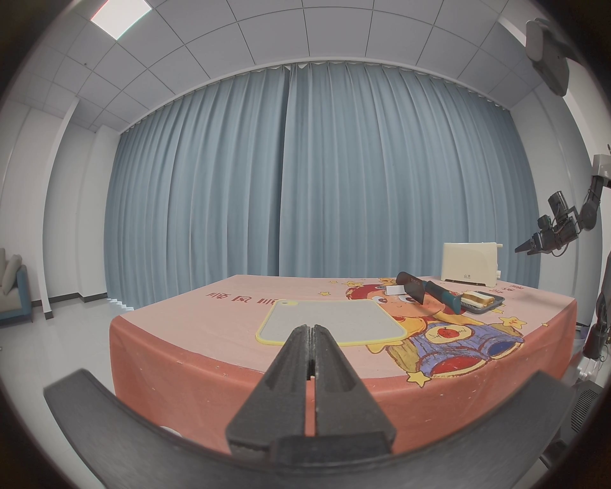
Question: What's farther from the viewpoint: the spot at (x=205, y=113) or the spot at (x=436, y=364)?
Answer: The spot at (x=205, y=113)

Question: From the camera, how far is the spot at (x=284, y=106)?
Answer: About 4.2 ft

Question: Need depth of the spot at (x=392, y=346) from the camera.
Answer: About 0.7 ft

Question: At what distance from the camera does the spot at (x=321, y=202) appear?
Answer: About 4.1 ft

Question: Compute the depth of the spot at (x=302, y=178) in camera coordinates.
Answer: About 4.1 ft

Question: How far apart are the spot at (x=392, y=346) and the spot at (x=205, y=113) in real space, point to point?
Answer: About 7.5 ft

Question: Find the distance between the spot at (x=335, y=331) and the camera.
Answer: About 0.9 ft

